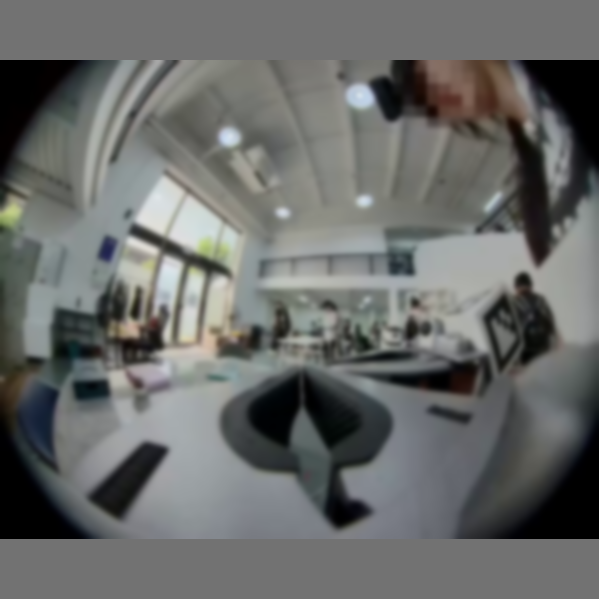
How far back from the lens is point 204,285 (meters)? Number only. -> 3.83
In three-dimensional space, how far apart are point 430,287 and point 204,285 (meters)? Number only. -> 6.79
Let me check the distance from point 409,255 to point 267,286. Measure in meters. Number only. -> 5.54
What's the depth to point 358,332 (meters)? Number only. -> 3.55
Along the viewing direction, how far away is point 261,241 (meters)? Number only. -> 5.93
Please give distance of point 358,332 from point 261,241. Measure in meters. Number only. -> 5.31
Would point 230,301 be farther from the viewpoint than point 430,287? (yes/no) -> Yes.
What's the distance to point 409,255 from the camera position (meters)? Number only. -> 4.24
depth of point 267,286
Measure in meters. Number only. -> 5.58
